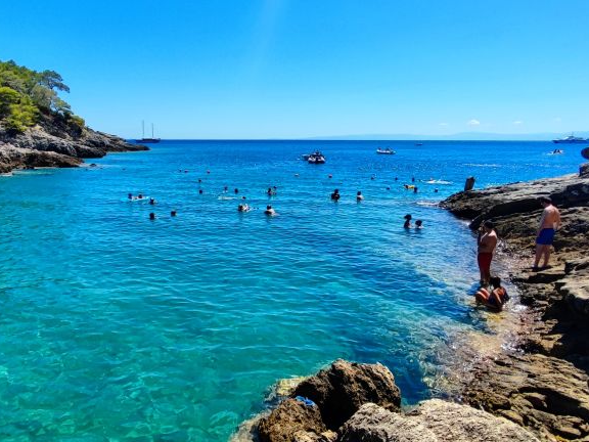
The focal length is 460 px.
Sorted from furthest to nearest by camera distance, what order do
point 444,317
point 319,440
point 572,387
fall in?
point 444,317 > point 572,387 > point 319,440

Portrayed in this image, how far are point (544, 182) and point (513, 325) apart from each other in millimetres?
20668

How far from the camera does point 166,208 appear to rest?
3529 cm

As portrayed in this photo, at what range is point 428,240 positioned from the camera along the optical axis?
84.3ft

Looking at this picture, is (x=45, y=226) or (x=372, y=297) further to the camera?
(x=45, y=226)

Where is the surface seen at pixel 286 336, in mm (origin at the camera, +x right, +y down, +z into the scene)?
(-250, 3222, 12843)

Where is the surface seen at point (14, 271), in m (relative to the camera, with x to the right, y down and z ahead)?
(-11.15, 2.02, 17.20)

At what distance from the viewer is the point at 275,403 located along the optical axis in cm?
962

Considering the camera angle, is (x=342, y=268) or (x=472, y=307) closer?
(x=472, y=307)

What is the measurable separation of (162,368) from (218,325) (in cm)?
272

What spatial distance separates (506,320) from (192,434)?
10161 mm

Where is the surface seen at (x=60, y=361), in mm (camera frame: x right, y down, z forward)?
(-5691, 3422, 10616)

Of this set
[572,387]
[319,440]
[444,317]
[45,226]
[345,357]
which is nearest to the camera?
[319,440]

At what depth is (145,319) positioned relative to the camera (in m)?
13.4

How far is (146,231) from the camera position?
26.1 metres

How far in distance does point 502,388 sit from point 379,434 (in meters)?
5.57

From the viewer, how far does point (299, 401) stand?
8650mm

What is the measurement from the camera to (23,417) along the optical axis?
8500 mm

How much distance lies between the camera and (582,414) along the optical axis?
29.2 feet

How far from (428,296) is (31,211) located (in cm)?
2783

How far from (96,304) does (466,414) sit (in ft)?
39.4

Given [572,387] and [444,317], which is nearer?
[572,387]

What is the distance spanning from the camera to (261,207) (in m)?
37.3
